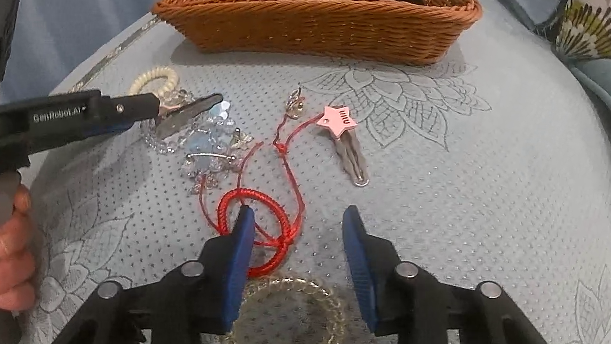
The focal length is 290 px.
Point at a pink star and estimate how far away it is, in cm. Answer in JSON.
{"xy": [336, 119], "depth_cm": 17.1}
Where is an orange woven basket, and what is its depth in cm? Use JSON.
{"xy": [310, 4], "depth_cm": 18.3}
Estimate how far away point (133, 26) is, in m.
0.43
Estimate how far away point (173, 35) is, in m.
0.33
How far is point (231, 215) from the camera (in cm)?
14.5
